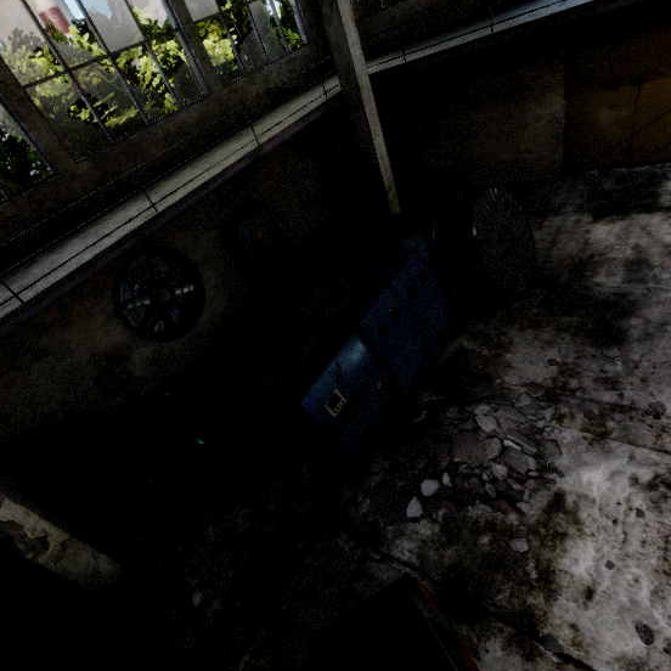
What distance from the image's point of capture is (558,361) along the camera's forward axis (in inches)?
255

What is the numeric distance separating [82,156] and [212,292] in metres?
8.61

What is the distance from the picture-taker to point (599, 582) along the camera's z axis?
13.8 ft

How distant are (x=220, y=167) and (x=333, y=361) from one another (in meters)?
4.32

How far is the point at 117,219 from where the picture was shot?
22.6ft

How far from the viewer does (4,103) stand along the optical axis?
21.0ft

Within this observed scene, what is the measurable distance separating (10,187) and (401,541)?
21.5 metres

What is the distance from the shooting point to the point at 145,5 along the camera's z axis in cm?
7351

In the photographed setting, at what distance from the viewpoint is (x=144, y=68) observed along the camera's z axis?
12.7 m

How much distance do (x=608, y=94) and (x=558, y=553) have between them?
10.4m

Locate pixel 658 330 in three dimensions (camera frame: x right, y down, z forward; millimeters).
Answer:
(5081, -69, 6349)

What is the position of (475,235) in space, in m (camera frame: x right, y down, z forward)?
(2.34, -1.67, 6.68)

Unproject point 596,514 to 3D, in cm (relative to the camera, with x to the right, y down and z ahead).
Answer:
(309, 214, 469)

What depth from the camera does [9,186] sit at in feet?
55.5

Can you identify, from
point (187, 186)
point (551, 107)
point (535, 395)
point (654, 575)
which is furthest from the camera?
point (551, 107)

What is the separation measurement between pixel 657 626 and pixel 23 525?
7210 millimetres

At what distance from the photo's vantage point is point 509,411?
5.96 m

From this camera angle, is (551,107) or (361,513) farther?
(551,107)

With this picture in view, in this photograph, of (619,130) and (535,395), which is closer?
(535,395)

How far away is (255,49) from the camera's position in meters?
18.3

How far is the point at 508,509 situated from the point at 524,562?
623 millimetres

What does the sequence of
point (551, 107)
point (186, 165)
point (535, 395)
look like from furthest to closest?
point (551, 107), point (186, 165), point (535, 395)

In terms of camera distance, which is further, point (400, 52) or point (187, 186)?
point (400, 52)
